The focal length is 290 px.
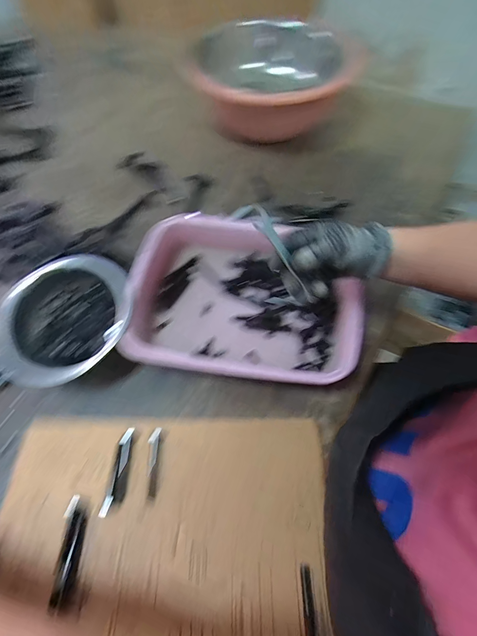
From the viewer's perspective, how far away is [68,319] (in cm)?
44.8

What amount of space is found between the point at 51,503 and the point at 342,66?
3.430 feet

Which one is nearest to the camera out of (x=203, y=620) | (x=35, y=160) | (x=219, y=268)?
(x=203, y=620)

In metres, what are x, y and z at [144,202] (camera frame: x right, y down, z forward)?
(-0.186, -0.229, 0.585)

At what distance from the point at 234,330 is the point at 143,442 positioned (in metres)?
0.194

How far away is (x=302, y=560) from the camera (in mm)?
321

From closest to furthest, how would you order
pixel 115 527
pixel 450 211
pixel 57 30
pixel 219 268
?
pixel 115 527
pixel 219 268
pixel 450 211
pixel 57 30

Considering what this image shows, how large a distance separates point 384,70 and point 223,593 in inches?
45.64

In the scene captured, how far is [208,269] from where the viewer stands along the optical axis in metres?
0.488

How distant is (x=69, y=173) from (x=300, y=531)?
2.516 feet

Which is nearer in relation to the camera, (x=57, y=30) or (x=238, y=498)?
(x=238, y=498)

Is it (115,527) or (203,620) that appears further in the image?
(115,527)

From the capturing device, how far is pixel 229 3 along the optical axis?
1037 millimetres

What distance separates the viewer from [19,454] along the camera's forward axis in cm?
37.7

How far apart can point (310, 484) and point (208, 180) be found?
22.08 inches

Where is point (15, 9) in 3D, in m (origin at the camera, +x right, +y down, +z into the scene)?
(-0.959, -1.328, 1.268)

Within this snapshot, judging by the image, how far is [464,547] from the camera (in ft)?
0.513

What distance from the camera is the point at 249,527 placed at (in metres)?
0.338

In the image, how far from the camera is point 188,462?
0.367 meters

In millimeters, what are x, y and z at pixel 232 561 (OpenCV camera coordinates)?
(-6, 265, 320)

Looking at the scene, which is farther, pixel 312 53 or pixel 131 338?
pixel 312 53

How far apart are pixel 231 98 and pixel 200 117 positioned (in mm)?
94

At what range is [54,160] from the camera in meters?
0.659
